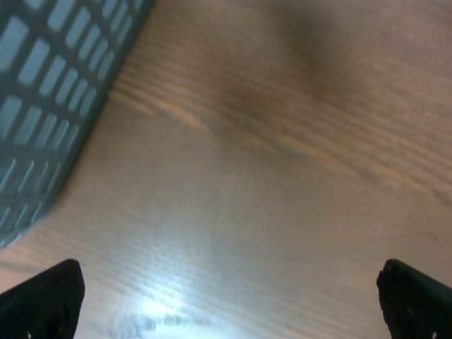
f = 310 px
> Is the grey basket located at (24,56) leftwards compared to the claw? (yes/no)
yes
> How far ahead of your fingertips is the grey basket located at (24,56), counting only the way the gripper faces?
Something like 10.4 centimetres.
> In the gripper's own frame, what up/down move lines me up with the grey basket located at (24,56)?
The gripper should go 5.6 centimetres up.
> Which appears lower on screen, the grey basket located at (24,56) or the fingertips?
The fingertips are lower in the picture.
